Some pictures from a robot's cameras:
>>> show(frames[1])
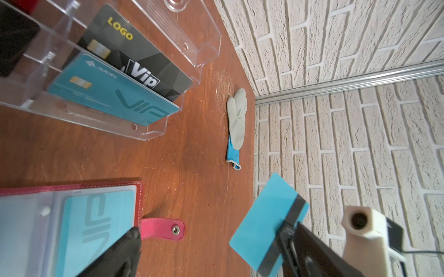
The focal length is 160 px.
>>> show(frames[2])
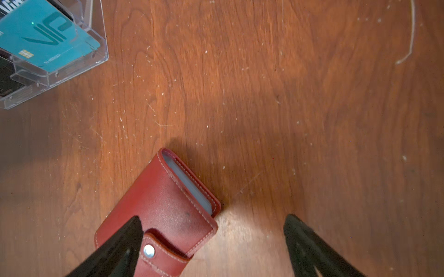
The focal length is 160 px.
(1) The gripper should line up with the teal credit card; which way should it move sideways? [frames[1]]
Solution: Left
